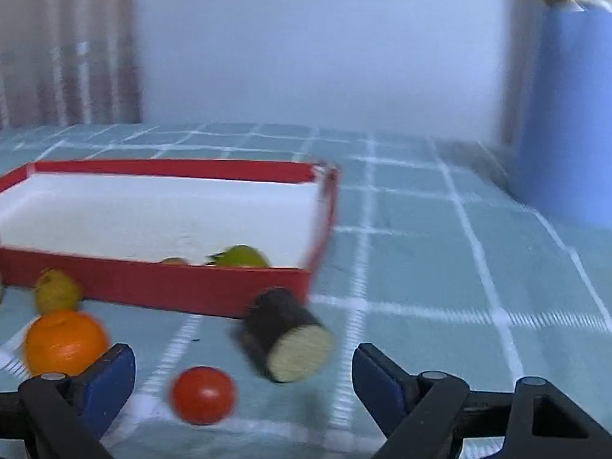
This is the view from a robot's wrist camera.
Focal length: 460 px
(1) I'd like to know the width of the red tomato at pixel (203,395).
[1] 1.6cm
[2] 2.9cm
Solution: 2
